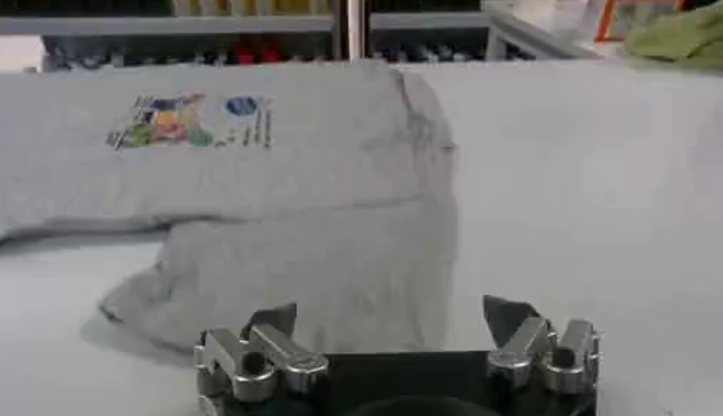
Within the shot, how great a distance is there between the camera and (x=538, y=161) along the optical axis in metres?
0.41

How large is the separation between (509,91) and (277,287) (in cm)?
42.2

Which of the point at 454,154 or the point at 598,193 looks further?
the point at 454,154

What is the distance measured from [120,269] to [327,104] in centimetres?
29.8

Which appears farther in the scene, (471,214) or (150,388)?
(471,214)

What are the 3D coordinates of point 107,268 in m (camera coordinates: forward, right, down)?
(0.293, -0.155, 0.037)

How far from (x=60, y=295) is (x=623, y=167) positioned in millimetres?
431

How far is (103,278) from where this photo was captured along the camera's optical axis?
11.18 inches

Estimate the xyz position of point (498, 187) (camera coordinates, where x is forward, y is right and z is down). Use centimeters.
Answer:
(37.4, 11.0, -1.7)

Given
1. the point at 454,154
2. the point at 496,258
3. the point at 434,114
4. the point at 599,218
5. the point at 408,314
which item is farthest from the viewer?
the point at 434,114

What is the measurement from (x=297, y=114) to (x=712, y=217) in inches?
14.98

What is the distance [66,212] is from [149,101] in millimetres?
227

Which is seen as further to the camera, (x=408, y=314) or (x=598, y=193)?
(x=598, y=193)

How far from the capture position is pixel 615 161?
412mm

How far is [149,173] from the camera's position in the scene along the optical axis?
39.0 centimetres

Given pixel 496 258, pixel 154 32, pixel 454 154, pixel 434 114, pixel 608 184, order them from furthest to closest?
1. pixel 154 32
2. pixel 434 114
3. pixel 454 154
4. pixel 608 184
5. pixel 496 258

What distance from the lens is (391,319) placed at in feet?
0.83

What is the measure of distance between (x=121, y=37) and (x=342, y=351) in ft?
5.04

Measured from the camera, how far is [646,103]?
547 mm

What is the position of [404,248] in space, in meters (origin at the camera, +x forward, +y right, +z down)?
(0.305, 0.028, 0.026)

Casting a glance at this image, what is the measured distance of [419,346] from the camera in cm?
23.7

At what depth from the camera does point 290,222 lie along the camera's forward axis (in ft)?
1.08

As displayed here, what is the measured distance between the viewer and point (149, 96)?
547 millimetres
